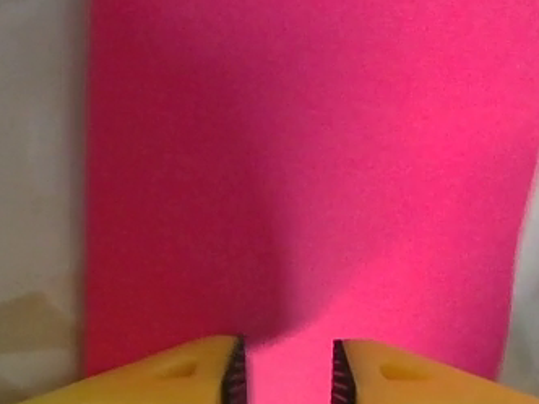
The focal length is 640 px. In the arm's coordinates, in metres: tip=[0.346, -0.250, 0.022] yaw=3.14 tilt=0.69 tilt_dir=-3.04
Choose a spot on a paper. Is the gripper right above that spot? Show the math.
Paper: pixel (315, 137)
Going straight down, the gripper lands at: (273, 353)
Error right in the image: about 0.006 m
Error up in the image: about 0.034 m
Image right, in the arm's axes = (cos(yaw), sin(yaw)) = (cos(3.14), sin(3.14)) = (-1.000, 0.002)
Image up, in the arm's axes = (-sin(yaw), cos(yaw)) = (-0.002, -1.000)
Move = error right * image right + error up * image up = 0.006 * (-1.000, 0.002) + 0.034 * (-0.002, -1.000) = (-0.006, -0.034) m
Target = tip + move = (0.346, -0.250) + (-0.006, -0.034) = (0.340, -0.284) m
Length of the move = sqrt((-0.006)^2 + (-0.034)^2) = 0.035 m
Lined up (within 0.02 m)? 0.035 >= 0.02, so no
